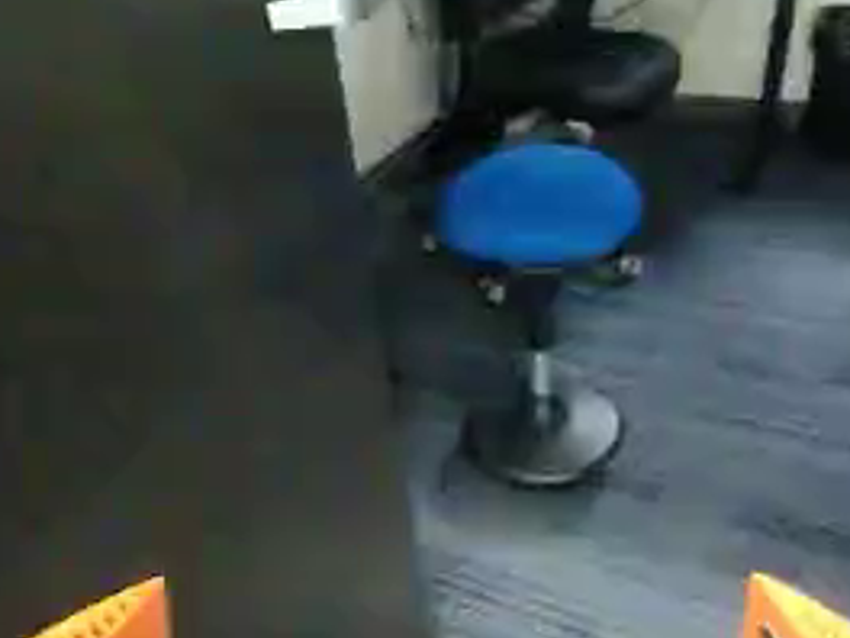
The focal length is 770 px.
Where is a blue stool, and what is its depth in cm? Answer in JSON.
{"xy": [548, 211], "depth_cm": 118.0}
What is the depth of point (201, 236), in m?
0.377
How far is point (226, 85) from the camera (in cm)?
40.3
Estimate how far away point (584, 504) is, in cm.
143.2
